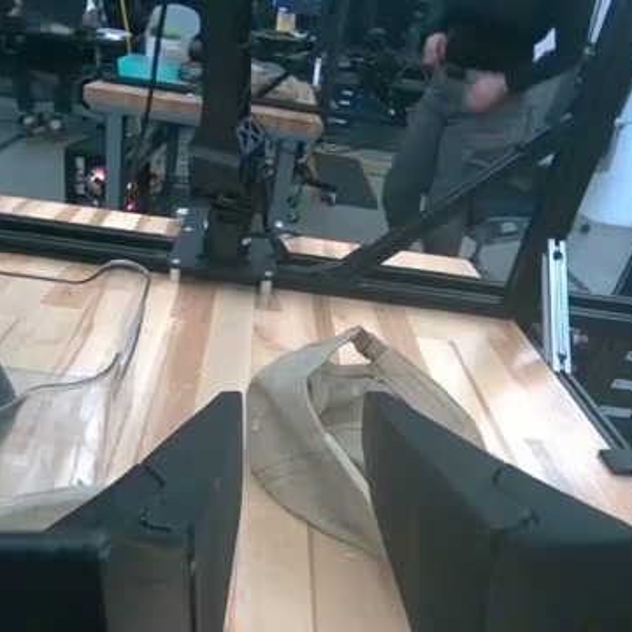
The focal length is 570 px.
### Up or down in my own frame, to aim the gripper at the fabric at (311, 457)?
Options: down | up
down

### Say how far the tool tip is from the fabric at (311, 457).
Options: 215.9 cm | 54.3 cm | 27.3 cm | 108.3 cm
27.3 cm

